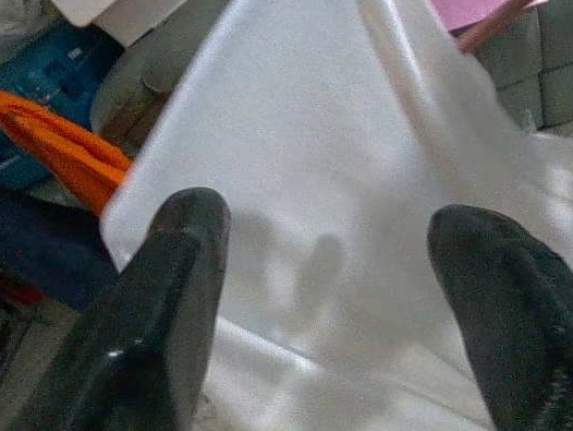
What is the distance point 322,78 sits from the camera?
0.665ft

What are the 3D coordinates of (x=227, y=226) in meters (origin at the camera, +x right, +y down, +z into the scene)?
(-0.013, 0.002, 0.100)

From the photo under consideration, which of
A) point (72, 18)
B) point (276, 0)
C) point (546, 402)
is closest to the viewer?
point (546, 402)

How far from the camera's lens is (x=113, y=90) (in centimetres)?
93.8

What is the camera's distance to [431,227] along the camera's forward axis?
0.345 ft

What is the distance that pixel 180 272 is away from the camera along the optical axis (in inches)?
2.68

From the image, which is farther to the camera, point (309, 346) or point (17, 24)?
point (17, 24)

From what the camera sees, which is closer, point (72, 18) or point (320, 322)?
point (320, 322)

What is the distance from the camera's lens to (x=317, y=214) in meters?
0.21

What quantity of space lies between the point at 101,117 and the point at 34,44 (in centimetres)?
27.6

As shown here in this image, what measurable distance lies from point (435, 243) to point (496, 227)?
2.4 centimetres

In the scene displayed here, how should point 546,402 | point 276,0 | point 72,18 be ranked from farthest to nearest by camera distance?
point 72,18 → point 276,0 → point 546,402

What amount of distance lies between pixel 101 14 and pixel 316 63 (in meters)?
0.94

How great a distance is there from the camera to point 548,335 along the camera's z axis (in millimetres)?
61

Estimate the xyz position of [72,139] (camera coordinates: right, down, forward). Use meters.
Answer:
(-0.365, -0.131, 0.761)

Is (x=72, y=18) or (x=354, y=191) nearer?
(x=354, y=191)

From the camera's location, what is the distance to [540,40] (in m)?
0.74

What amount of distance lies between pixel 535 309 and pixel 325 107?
0.522 feet

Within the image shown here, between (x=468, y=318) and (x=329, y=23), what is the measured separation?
0.498 ft

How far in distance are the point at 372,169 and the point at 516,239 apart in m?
0.15

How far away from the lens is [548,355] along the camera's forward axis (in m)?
0.06

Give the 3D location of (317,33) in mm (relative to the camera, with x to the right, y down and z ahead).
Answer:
(14, -82, 194)

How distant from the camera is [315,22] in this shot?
19.2 centimetres
